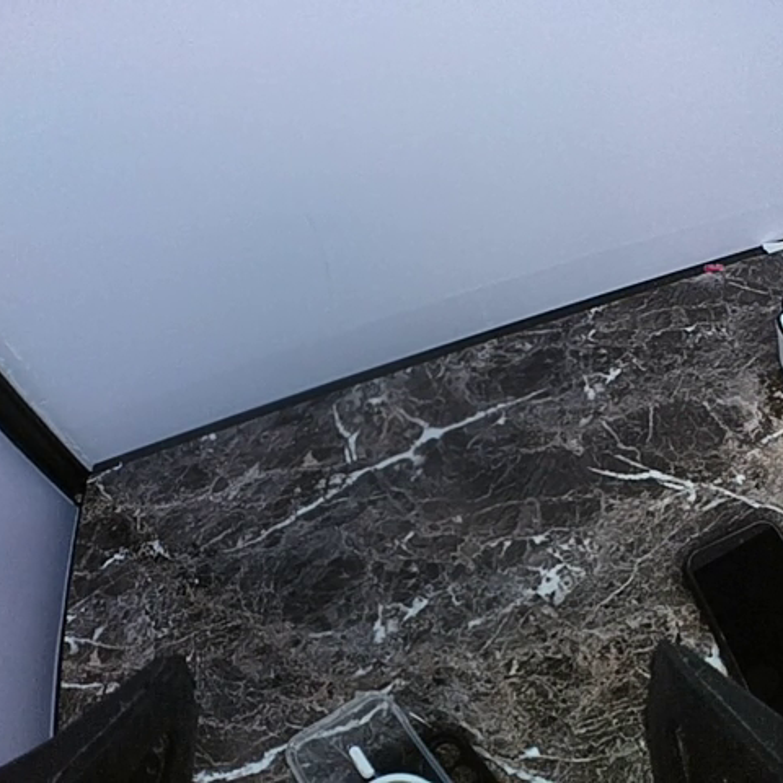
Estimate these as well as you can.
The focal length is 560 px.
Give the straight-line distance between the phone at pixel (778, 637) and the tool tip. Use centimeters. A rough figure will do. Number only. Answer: 29
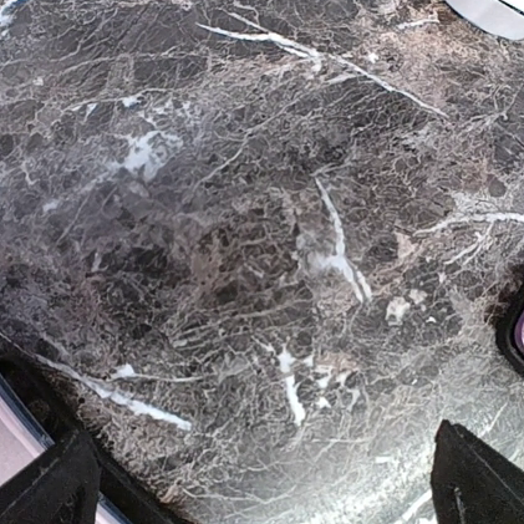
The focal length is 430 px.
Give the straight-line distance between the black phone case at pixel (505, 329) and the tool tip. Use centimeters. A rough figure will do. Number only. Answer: 19
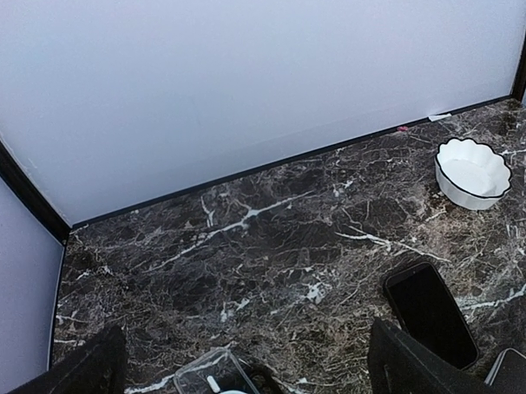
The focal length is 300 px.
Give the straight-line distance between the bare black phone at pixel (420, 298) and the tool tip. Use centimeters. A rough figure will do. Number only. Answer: 30
